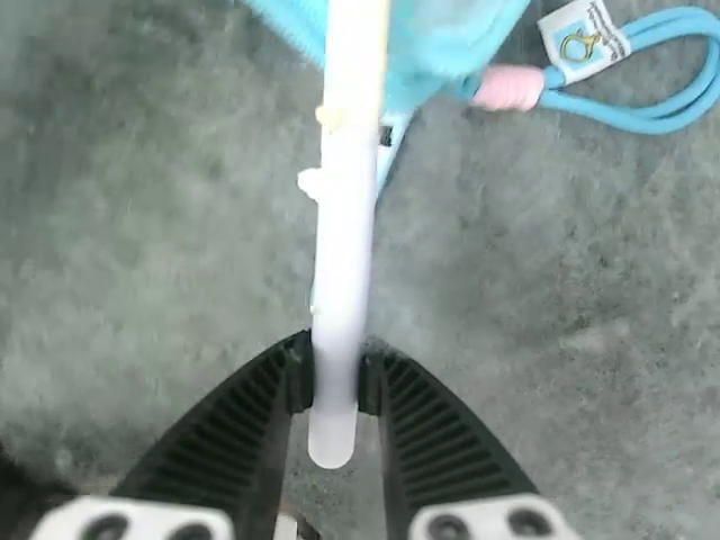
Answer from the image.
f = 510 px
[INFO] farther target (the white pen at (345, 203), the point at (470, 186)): the point at (470, 186)
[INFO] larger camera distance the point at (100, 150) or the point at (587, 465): the point at (587, 465)
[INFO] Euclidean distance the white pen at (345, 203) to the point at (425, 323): 12.1cm
